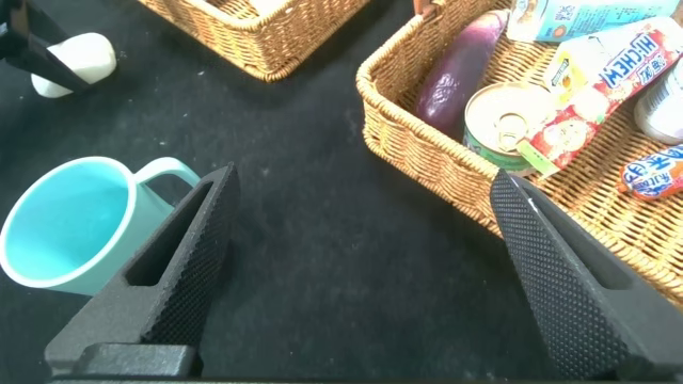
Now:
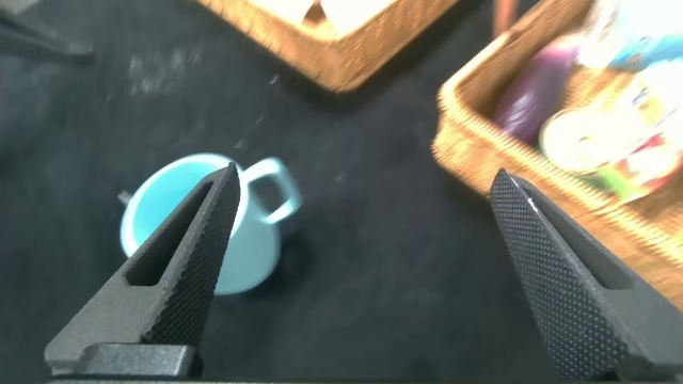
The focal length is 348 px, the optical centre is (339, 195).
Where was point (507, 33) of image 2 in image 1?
[429, 8]
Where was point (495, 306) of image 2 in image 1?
[425, 293]
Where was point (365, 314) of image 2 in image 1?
[293, 311]
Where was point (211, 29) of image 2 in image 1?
[136, 20]
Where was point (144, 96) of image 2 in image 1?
[60, 95]
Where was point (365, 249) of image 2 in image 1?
[294, 243]
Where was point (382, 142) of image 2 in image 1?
[313, 130]
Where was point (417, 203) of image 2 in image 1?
[348, 191]
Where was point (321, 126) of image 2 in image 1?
[250, 117]
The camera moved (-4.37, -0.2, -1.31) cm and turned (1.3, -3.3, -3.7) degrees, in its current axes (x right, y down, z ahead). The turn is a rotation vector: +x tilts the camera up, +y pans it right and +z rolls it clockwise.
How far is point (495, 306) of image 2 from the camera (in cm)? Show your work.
In image 1: (425, 293)
Lens distortion: small
With the camera's turn undone = (425, 293) rotated by (-1.3, 3.3, 3.7) degrees = (440, 309)
Parallax in x = 440 - 495 = -55 px
Pixels from centre = 440 - 339 = 101 px
Depth = (focal length * move right - pixels from centre * move ahead) / parallax = (348 * (-4.37) - 101 * (-1.31)) / (-55) = (-1520.76 - (-132.31)) / (-55) = -1388.45 / (-55) = 25.2 cm
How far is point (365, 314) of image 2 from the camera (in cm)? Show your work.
In image 1: (293, 311)
Lens distortion: small
With the camera's turn undone = (293, 311) rotated by (-1.3, 3.3, 3.7) degrees = (305, 316)
Parallax in x = 305 - 365 = -60 px
Pixels from centre = 305 - 339 = -34 px
Depth = (focal length * move right - pixels from centre * move ahead) / parallax = (348 * (-4.37) - (-34) * (-1.31)) / (-60) = (-1520.76 - 44.54) / (-60) = -1565.3 / (-60) = 26.1 cm
